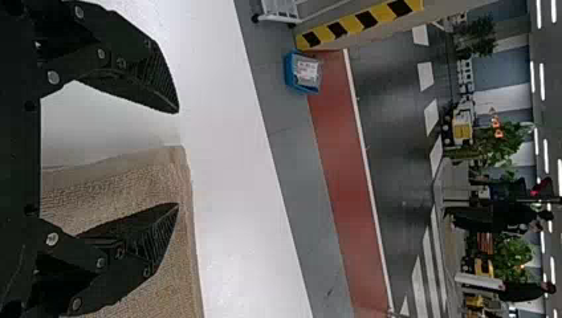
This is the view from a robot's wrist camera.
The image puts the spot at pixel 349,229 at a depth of 2.51 m.
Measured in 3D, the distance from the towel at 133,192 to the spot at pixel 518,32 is 13.51 m.
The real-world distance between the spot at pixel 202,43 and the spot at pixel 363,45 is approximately 3.30 m.
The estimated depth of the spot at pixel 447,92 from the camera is 8.94 m.
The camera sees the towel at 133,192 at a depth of 0.22 m.
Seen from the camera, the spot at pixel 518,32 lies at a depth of 9.88 m.
